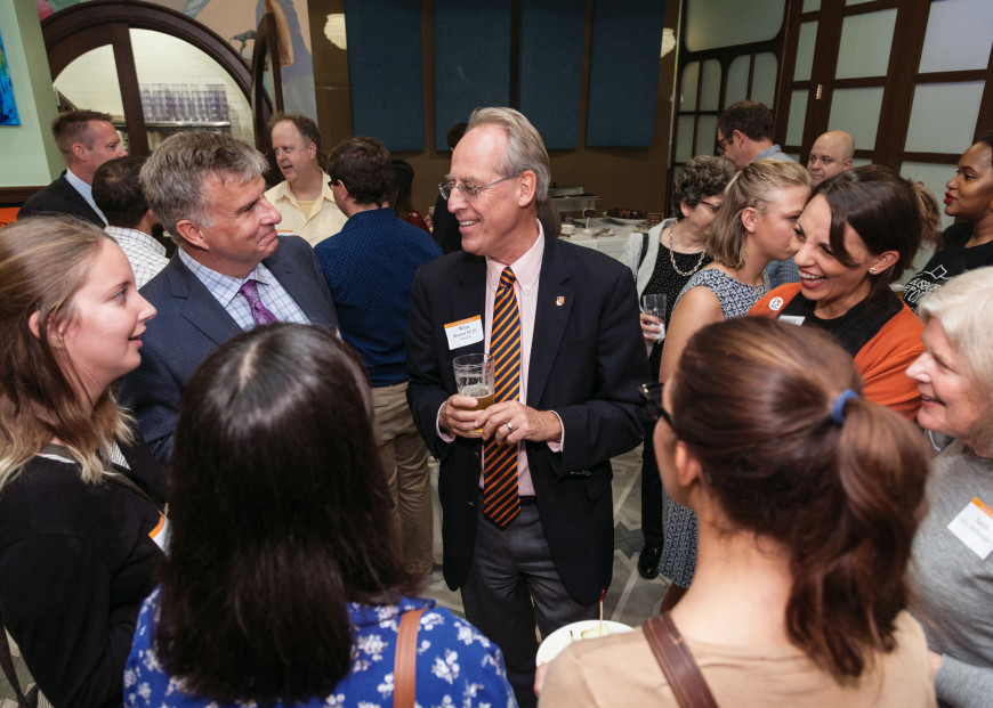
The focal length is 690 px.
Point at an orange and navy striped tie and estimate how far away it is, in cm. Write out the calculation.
Location: (506, 389)
Edge pixels: (499, 526), (508, 268)
Span in the image = √((508 − 499)² + (526 − 268)²) = 258 px
Real span ≈ 50.1 cm
Depth = focal length × real span ÷ span in the image = 690 × 50.1 ÷ 258 = 134.0 cm
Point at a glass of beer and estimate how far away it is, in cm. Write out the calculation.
Location: (475, 379)
Edge pixels: (465, 355), (478, 431)
Span in the image = √((478 − 465)² + (431 − 355)²) = 77 px
Real span ≈ 13.9 cm
Depth = focal length × real span ÷ span in the image = 690 × 13.9 ÷ 77 = 124.6 cm
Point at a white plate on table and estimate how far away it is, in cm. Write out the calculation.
Location: (574, 635)
Edge pixels: (538, 650), (627, 625)
Span in the image = √((627 − 538)² + (650 − 625)²) = 92 px
Real span ≈ 13.6 cm
Depth = focal length × real span ÷ span in the image = 690 × 13.6 ÷ 92 = 102.0 cm
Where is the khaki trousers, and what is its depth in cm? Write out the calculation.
Location: (404, 474)
Edge pixels: (390, 385), (422, 575)
Span in the image = √((422 − 390)² + (575 − 385)²) = 193 px
Real span ≈ 58.4 cm
Depth = focal length × real span ÷ span in the image = 690 × 58.4 ÷ 193 = 208.8 cm
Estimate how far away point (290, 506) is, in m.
0.704
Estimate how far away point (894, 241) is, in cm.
127.0
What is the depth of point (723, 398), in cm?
70.6
